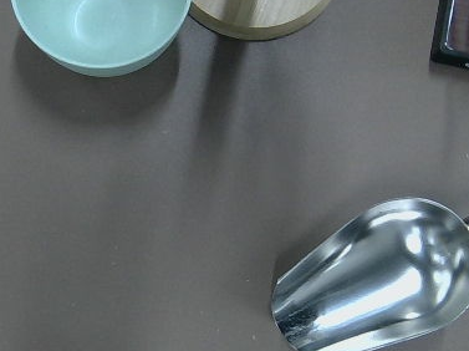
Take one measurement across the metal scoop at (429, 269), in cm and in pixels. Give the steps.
Real span ~ 9.3 cm
Endpoints: (405, 197), (447, 323)
Span in the image = sqrt((447 - 405)**2 + (323 - 197)**2) = 133 px
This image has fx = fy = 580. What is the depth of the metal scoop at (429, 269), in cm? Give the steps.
Depth = focal length * real span / span in the image = 580 * 9.3 / 133 = 40.6 cm
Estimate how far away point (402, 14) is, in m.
0.479
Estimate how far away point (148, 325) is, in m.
0.441
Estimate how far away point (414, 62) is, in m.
0.472
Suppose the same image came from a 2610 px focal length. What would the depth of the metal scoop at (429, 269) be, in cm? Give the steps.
Depth = focal length * real span / span in the image = 2610 * 9.3 / 133 = 182.5 cm
